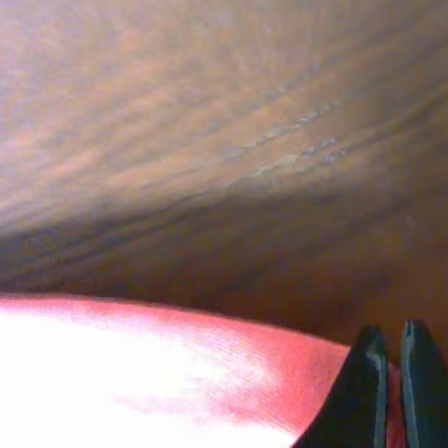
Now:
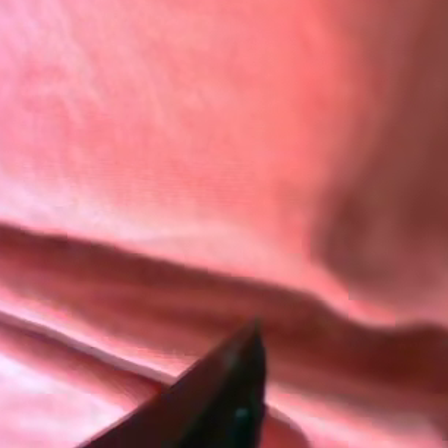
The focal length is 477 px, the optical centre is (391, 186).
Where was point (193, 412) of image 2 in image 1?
on the gripper
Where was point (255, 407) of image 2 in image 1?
on the gripper
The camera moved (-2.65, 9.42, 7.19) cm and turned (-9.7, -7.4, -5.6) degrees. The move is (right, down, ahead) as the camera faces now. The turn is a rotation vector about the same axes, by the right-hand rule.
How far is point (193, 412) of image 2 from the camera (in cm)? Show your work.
Match in image 1: it moves with the camera, so can't triangulate
Depth ≈ 6.3 cm
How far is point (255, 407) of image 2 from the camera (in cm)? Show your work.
Match in image 1: it moves with the camera, so can't triangulate
Depth ≈ 8.8 cm
